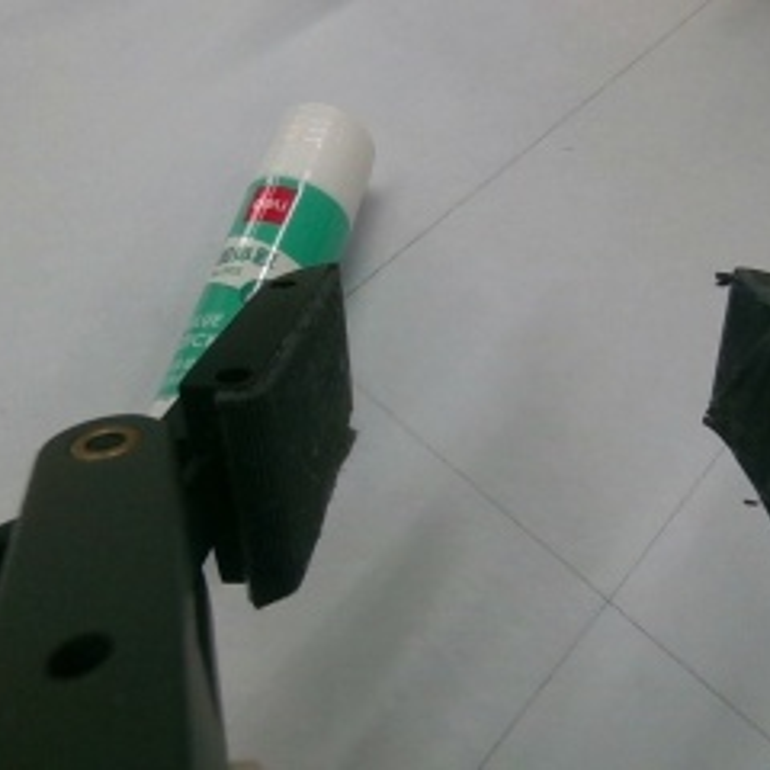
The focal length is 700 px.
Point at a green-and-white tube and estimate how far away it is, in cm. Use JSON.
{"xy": [296, 216], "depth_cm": 15.3}
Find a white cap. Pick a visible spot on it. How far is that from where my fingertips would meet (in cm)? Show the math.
Where the fingertips would meet: pixel (518, 355), depth ≈ 10.8 cm
White cap: pixel (319, 152), depth ≈ 16.2 cm
Ahead = object depth − fingertip depth = 16.2 − 10.8 = 5.4 cm
Right of the fingertips ≈ -4.4 cm
Down from the fingertips ≈ -5.0 cm
Straight-line distance = √(ahead² + right² + down²) = √(5.4² + (-4.4)² + (-5.0)²) = 8.6 cm
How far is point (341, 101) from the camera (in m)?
0.204
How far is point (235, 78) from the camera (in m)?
0.207
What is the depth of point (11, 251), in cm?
17.3
